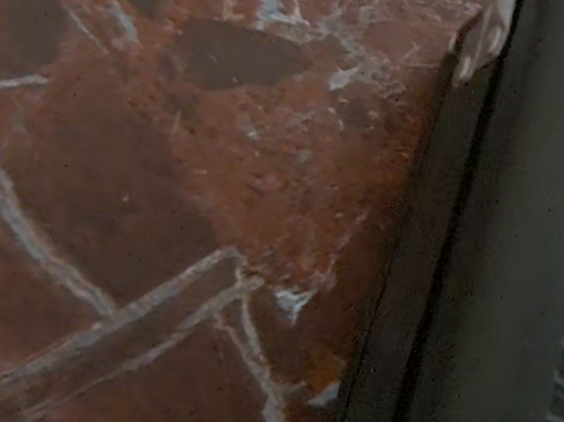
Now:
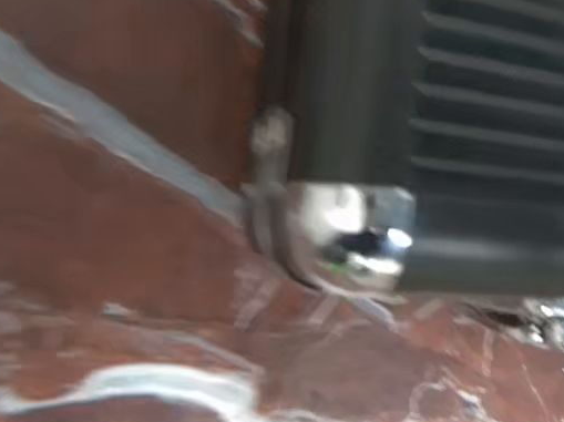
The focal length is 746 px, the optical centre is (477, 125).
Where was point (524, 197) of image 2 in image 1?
out of view
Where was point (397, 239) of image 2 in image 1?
out of view
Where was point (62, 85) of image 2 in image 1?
out of view
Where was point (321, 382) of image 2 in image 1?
out of view
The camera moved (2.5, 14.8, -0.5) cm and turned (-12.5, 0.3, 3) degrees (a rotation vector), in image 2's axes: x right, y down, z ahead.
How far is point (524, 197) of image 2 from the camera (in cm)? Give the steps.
Match in image 1: out of view, so can't triangulate
Depth by eye ≈ 11.7 cm
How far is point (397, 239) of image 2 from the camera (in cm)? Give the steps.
Match in image 1: out of view, so can't triangulate
Depth by eye ≈ 10.7 cm
